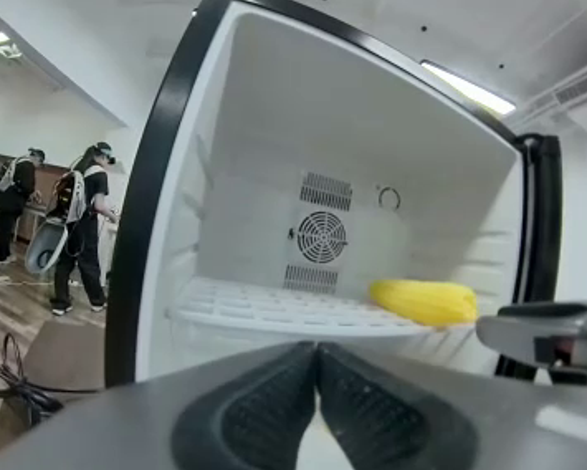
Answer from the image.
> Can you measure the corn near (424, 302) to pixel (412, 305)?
16 millimeters
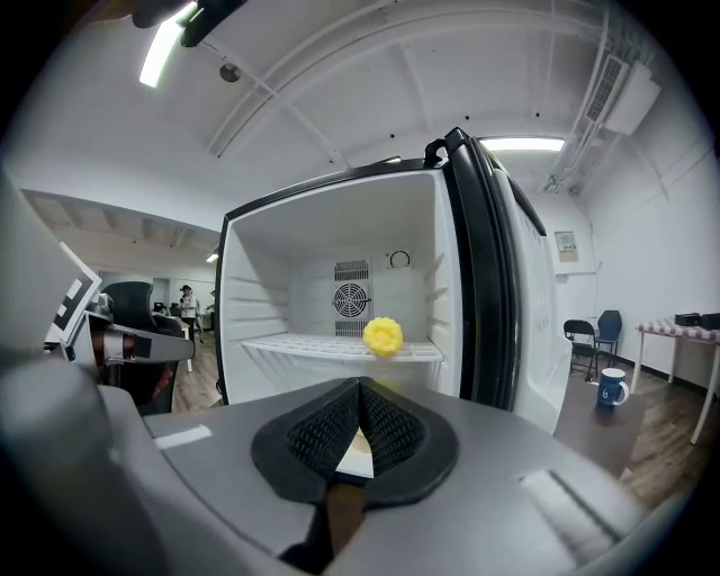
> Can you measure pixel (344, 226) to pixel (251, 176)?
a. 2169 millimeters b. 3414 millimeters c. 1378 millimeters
b. 3414 millimeters
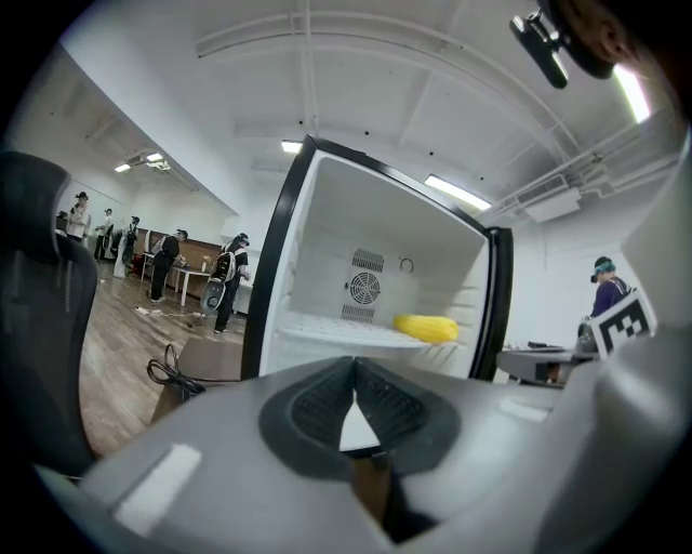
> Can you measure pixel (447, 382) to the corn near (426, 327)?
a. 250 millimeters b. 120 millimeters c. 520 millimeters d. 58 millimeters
a. 250 millimeters
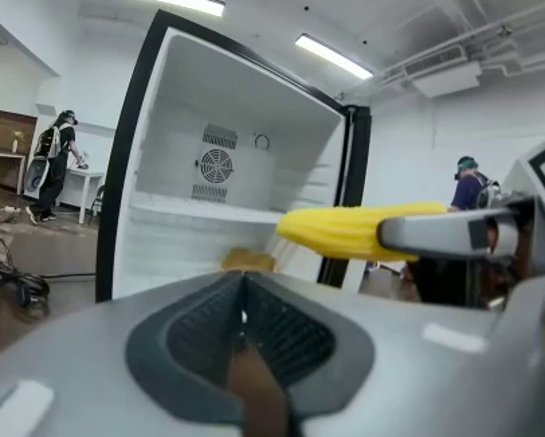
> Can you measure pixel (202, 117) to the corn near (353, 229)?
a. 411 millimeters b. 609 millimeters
a. 411 millimeters
